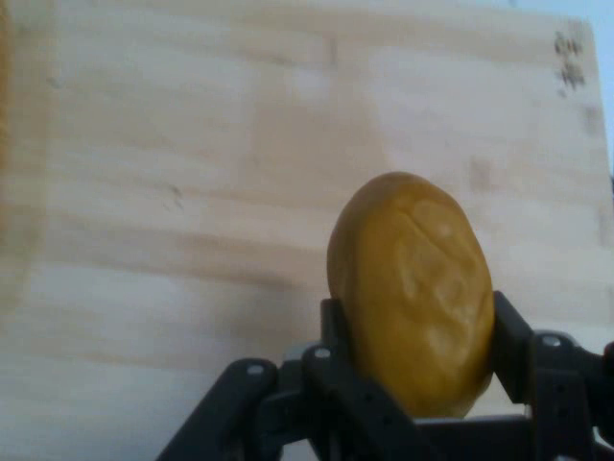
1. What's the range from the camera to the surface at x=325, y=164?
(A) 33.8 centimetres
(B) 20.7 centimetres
A
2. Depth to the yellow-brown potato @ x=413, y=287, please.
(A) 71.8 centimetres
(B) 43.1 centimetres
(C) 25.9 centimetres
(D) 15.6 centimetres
D
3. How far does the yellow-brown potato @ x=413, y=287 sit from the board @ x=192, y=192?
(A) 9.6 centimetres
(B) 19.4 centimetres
B
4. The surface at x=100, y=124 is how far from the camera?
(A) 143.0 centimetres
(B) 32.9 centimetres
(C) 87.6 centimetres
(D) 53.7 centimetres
B
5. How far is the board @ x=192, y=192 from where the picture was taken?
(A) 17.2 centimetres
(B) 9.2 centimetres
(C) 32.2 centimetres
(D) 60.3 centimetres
C
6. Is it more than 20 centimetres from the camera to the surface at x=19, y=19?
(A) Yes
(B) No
A
